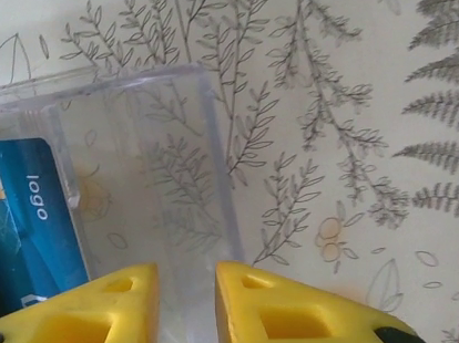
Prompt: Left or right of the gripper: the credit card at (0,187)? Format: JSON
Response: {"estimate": "left"}

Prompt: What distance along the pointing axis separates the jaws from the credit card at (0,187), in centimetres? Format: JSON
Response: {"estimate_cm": 2.2}

